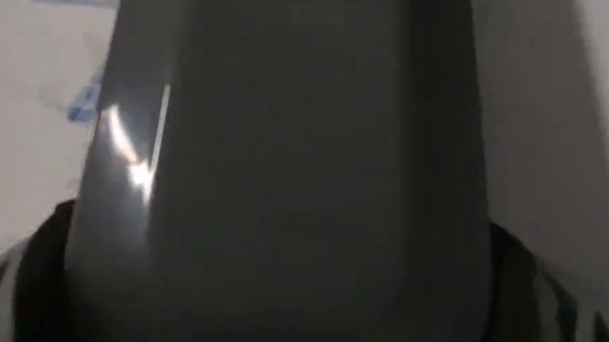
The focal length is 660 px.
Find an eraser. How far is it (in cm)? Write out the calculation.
Position in the image: (277, 114)
Edge pixels: (97, 110), (479, 99)
Apparent span = √((479 − 97)² + (110 − 99)²) = 382 px
Actual span ≈ 6.0 cm
Distance = focal length × actual span ÷ apparent span = 660 × 6.0 ÷ 382 = 10.4 cm
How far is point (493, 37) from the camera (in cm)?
13.8
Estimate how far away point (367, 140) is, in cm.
9.5
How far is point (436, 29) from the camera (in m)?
0.109
